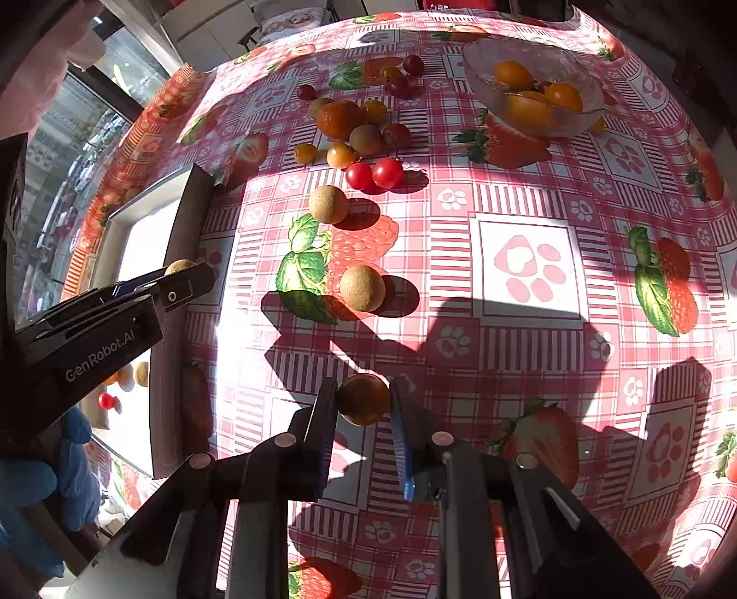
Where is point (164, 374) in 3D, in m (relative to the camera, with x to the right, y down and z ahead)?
(-0.158, 0.048, 0.184)

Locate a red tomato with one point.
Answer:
(106, 401)

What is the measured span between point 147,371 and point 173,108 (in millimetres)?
506

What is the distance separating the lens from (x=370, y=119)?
19.5 cm

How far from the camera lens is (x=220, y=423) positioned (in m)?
0.18

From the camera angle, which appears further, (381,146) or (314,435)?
(381,146)

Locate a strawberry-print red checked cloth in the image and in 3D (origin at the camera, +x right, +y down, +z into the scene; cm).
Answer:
(529, 267), at (10.2, -2.9, 15.0)

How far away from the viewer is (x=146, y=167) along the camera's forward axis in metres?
0.32

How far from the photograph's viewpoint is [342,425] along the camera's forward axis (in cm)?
16.1

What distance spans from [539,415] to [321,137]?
0.897 ft

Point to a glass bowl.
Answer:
[571, 124]

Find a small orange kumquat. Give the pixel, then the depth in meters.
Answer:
[363,398], 0.114 meters

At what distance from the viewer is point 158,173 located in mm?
307

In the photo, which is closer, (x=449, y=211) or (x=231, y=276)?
(x=449, y=211)

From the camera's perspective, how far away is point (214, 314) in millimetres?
206

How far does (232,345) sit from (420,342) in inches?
5.28

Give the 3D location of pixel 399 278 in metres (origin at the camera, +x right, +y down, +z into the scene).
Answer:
(0.023, -0.022, 0.170)

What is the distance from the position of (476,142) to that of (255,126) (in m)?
0.23

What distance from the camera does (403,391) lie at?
4.23 inches

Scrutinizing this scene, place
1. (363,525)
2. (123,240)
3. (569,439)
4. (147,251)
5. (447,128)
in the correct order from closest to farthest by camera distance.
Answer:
(569,439) → (363,525) → (447,128) → (147,251) → (123,240)

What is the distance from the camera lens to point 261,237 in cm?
20.9
